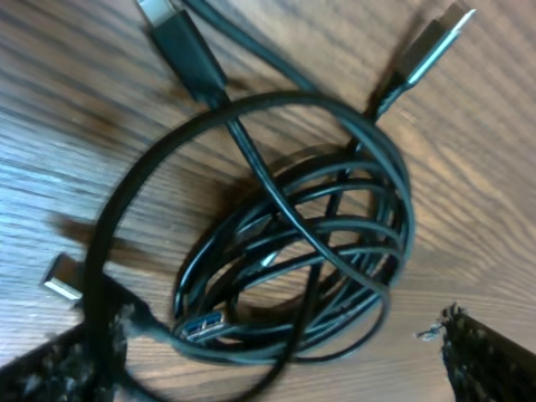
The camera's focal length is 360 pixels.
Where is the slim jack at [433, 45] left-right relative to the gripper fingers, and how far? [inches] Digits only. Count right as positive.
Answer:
2.1
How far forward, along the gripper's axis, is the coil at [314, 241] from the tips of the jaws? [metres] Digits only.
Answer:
0.045
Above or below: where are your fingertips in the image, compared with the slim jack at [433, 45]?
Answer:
Below
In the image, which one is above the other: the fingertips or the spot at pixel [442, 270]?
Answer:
The spot at pixel [442, 270]
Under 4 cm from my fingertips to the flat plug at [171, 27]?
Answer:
No
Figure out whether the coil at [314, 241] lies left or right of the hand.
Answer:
right
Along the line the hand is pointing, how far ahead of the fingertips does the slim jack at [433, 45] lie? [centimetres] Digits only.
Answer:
7.2
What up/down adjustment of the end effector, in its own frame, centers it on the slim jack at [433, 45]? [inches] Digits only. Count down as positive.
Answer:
-2.6
